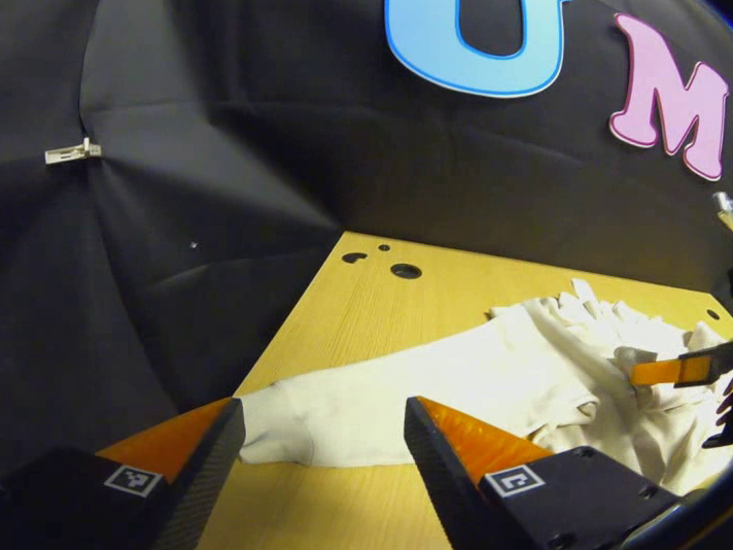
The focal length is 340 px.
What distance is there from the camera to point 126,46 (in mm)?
297

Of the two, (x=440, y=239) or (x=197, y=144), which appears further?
(x=440, y=239)

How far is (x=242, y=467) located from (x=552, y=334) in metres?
0.410

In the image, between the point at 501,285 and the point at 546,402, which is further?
the point at 501,285

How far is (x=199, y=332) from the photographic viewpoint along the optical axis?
57.3 cm

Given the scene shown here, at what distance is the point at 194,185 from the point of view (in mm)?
485

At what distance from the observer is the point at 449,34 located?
34.3 centimetres

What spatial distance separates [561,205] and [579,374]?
1.149ft

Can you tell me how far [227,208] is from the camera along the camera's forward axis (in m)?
0.535

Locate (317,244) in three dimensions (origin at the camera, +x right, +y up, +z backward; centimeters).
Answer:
(-9.8, 6.9, -65.3)

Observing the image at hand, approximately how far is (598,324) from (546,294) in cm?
12.2

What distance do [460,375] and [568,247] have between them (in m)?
0.430

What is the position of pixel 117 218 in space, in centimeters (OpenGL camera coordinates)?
(-40.0, 10.0, -41.7)

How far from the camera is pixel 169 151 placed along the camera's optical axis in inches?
17.18

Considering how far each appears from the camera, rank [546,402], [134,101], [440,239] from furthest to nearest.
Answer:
[440,239] > [134,101] > [546,402]

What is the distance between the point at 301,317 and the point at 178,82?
480 millimetres

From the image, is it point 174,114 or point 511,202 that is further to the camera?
point 511,202

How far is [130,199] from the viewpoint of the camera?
422 mm

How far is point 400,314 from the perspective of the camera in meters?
0.445

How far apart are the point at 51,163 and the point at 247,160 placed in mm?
339

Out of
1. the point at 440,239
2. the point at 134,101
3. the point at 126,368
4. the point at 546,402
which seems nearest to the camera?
the point at 546,402

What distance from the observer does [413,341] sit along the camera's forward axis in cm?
39.6

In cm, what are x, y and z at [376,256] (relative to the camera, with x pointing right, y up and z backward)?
(1.8, 3.6, -59.0)
